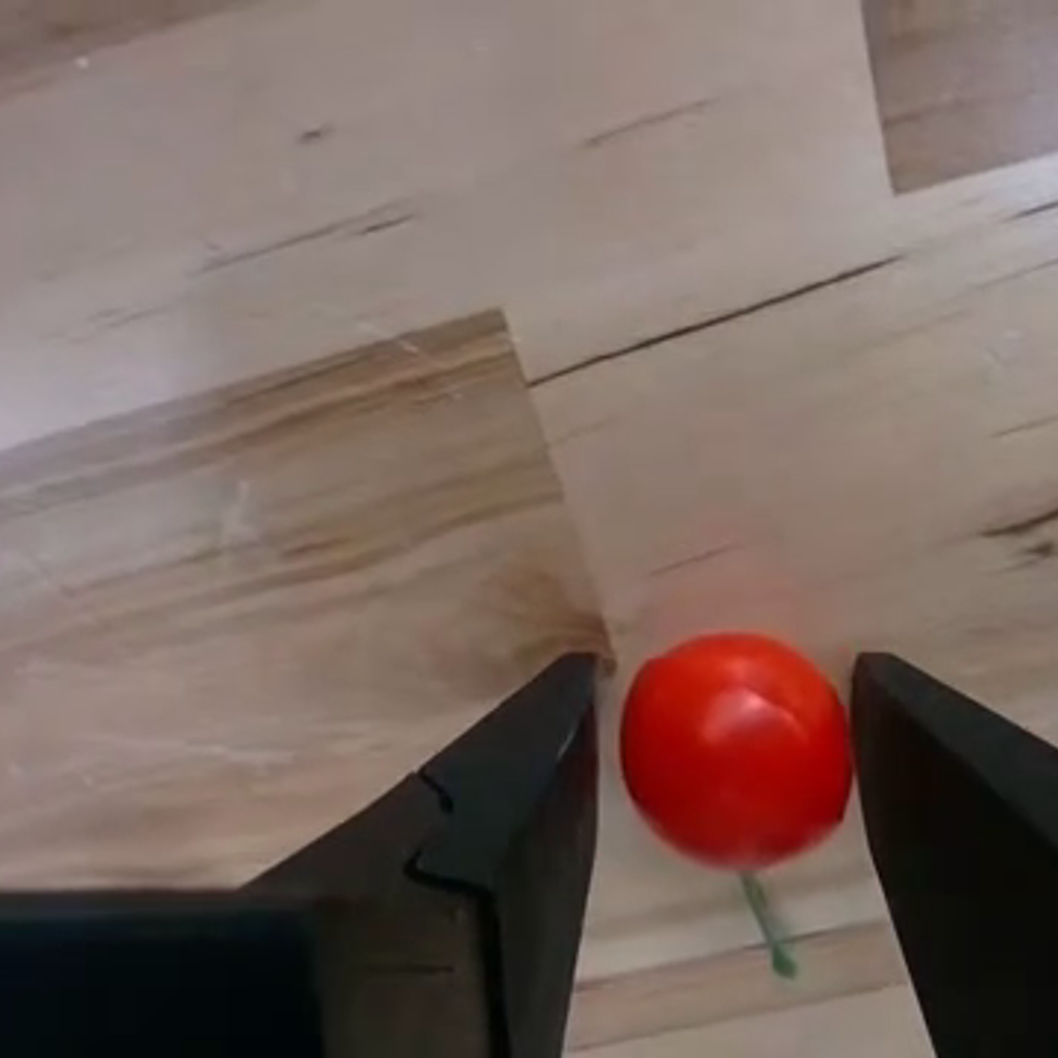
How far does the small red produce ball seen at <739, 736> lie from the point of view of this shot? Approximately 10.0 cm.
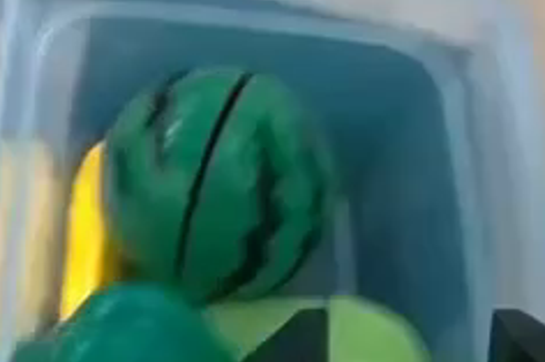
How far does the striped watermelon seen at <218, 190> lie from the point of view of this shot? Approximately 17.4 cm.
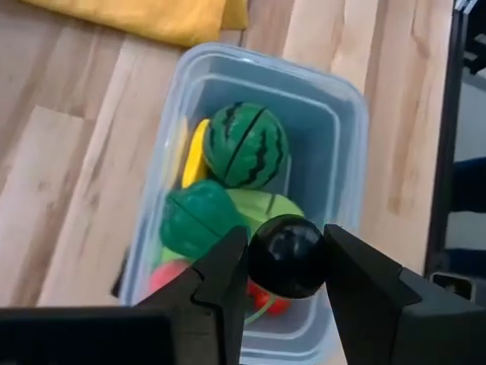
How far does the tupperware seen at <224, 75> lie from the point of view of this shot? Approximately 21.2 cm.
